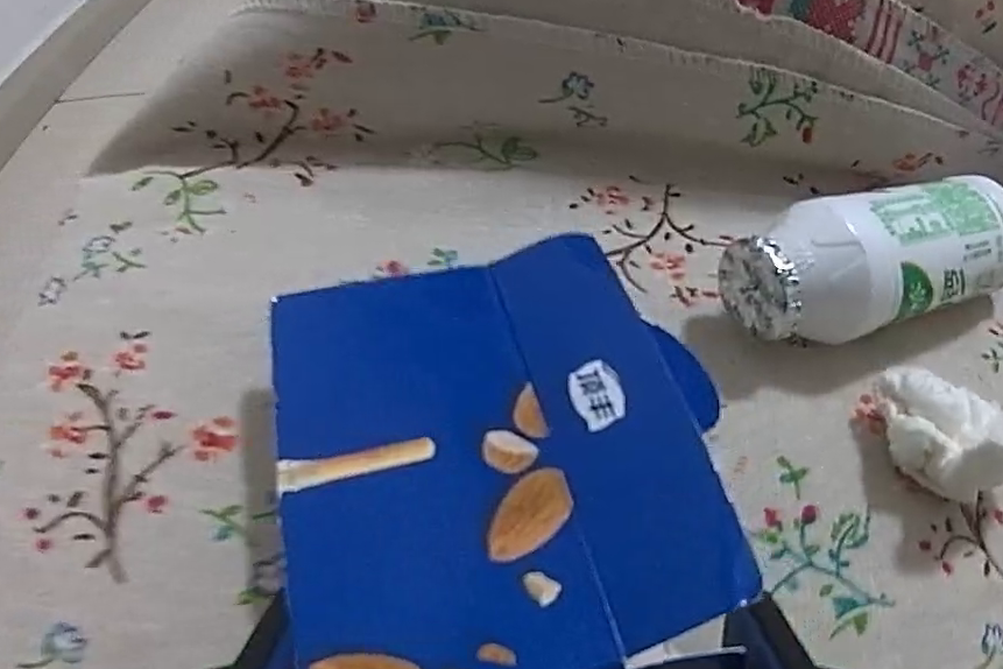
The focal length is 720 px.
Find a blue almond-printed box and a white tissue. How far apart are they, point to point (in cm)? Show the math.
Blue almond-printed box: pixel (508, 514), depth ≈ 10.9 cm
White tissue: pixel (955, 441), depth ≈ 14.5 cm
Difference in the image plane ≈ 10.4 cm
Depth difference = 14.5 − 10.9 = 3.6 cm
Straight-line distance = √(difference in the image plane² + depth difference²) = √(10.4² + 3.6²) = 11.0 cm
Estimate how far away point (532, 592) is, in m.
0.102
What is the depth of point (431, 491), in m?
0.111
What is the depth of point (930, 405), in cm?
15.0
